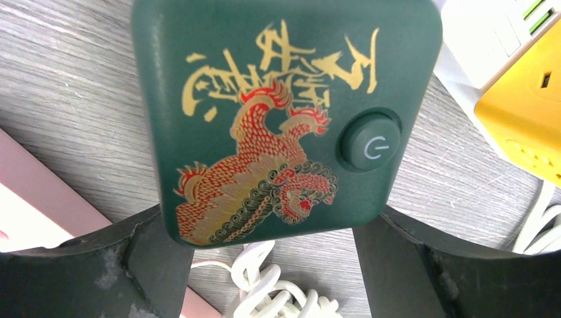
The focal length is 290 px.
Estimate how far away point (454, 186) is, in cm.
21.8
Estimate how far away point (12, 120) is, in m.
0.121
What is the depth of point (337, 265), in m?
0.230
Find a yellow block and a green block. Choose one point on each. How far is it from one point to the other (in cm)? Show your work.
Yellow block: pixel (522, 126), depth ≈ 11.9 cm
Green block: pixel (284, 112), depth ≈ 6.2 cm
Difference in the image plane ≈ 10.0 cm
Depth difference = 11.9 − 6.2 = 5.7 cm
Distance = √(difference in the image plane² + depth difference²) = √(10.0² + 5.7²) = 11.5 cm
